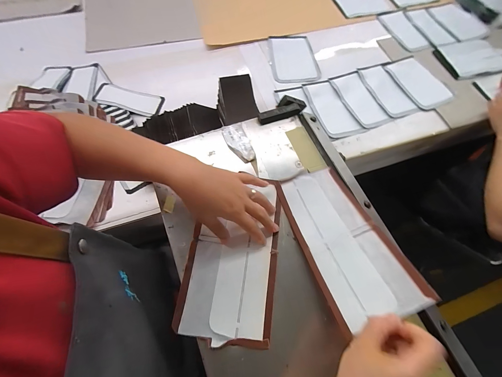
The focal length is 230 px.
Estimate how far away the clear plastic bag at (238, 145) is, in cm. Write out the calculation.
Edges: (228, 125), (250, 162)
Real size ≈ 7.4 cm
Apparent size = √((250 - 228)² + (162 - 125)²) = 43 px
Depth = focal length × real size / apparent size = 230 × 7.4 / 43 = 39.6 cm
